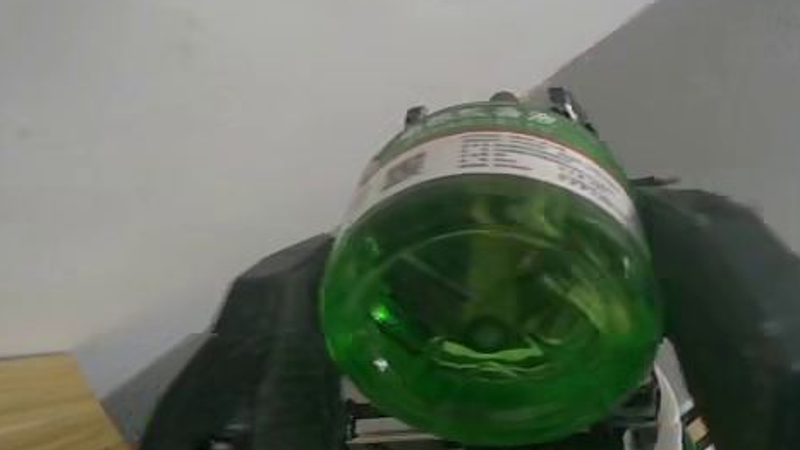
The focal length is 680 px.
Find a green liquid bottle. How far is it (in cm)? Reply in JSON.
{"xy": [490, 315], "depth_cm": 9.1}
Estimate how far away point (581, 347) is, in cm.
9.2
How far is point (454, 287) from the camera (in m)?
0.090
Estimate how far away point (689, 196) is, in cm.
9.6
